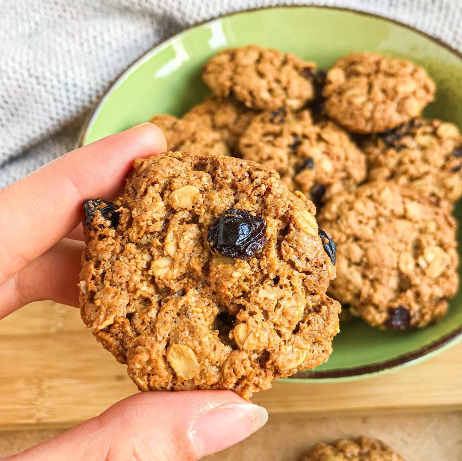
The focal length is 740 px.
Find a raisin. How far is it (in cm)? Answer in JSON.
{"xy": [237, 234], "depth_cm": 16.4}
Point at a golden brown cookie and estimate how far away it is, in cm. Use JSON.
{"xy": [208, 276], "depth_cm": 17.3}
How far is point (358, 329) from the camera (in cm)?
24.3
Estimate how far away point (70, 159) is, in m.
0.210
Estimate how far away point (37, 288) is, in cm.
23.8
